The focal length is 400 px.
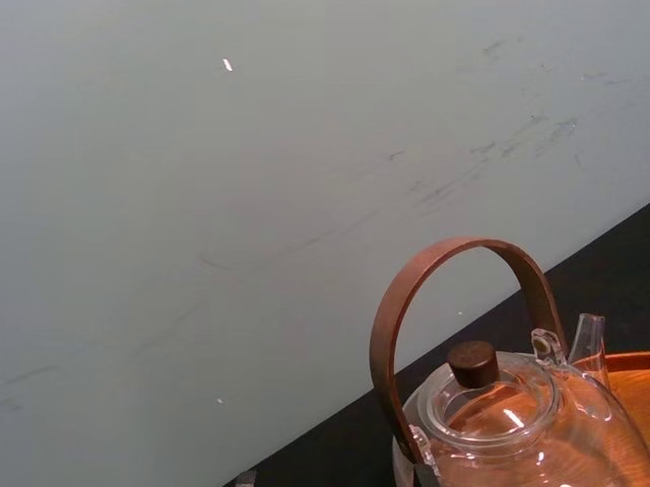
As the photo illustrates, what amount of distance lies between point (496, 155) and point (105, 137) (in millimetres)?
398

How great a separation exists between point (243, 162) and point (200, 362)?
0.20 metres

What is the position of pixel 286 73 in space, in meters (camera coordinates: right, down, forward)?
(-0.039, -0.159, 0.375)

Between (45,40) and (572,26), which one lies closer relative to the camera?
(45,40)

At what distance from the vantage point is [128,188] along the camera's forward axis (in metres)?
0.36

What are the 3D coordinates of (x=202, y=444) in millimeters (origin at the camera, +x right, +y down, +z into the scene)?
(-132, 212, 421)

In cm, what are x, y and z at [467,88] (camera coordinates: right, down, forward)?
(14.9, -16.6, 42.9)

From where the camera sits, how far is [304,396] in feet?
1.44

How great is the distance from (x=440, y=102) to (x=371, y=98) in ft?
0.26

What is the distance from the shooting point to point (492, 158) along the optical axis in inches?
17.81

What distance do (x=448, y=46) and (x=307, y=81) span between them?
15.6 centimetres

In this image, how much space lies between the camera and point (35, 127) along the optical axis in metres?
0.34

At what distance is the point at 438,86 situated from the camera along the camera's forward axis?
41.9 cm

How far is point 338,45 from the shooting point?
0.38 metres

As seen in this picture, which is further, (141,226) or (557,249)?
(557,249)

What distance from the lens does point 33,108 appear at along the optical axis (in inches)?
13.06

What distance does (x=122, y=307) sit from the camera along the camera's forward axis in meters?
0.38

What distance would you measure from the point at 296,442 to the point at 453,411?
11.44 inches

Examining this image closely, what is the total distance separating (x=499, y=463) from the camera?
6.85 inches

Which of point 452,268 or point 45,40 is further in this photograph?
point 452,268

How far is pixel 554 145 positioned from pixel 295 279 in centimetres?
34.3
